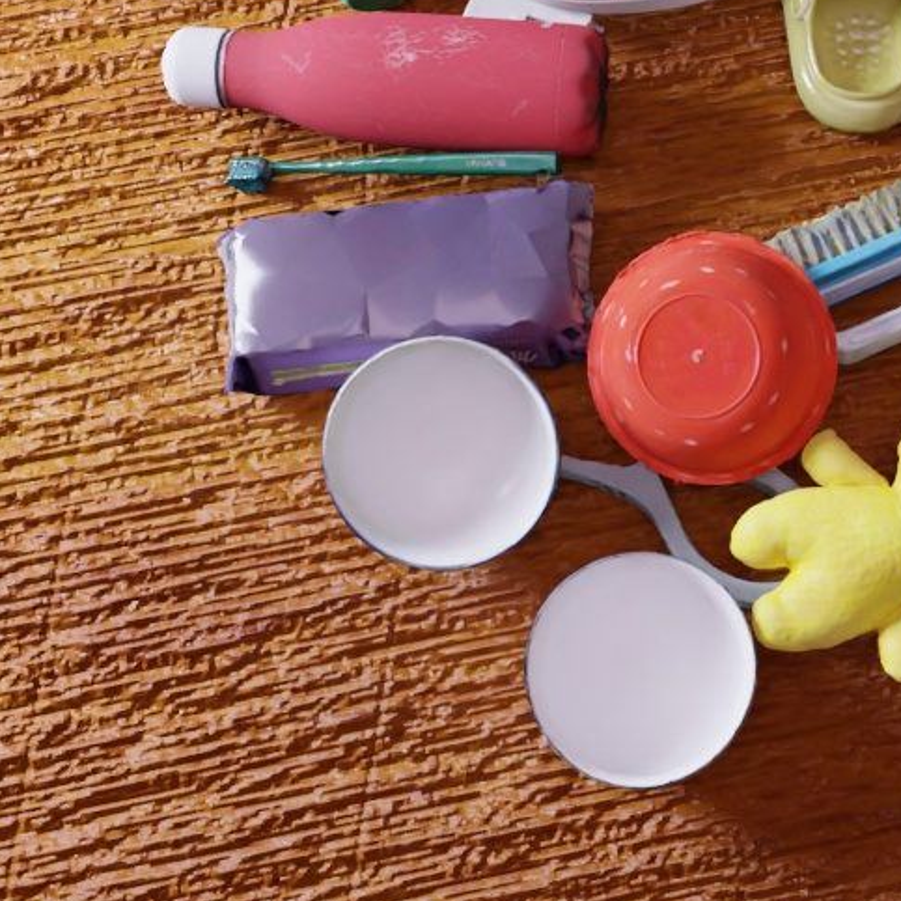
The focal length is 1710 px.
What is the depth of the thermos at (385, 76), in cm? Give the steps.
Edges: (162, 70), (604, 90)
Physical span across the line of sight ≈ 24.0 cm
Span in the image = √((604 - 162)² + (90 - 70)²) = 442 px
Distance = focal length · physical span / span in the image = 1710 · 24.0 / 442 = 92.9 cm
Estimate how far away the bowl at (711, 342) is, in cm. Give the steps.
Edges: (711, 232), (711, 485)
Physical span across the line of sight ≈ 12.7 cm
Span in the image = 485 - 232 = 253 px
Distance = focal length · physical span / span in the image = 1710 · 12.7 / 253 = 85.8 cm
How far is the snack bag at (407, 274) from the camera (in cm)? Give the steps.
Edges: (227, 308), (589, 270)
Physical span across the line of sight ≈ 19.2 cm
Span in the image = √((589 - 227)² + (308 - 270)²) = 364 px
Distance = focal length · physical span / span in the image = 1710 · 19.2 / 364 = 90.2 cm
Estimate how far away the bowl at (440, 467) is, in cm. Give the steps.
Edges: (320, 453), (560, 453)
Physical span across the line of sight ≈ 12.3 cm
Span in the image = 560 - 320 = 240 px
Distance = focal length · physical span / span in the image = 1710 · 12.3 / 240 = 87.6 cm
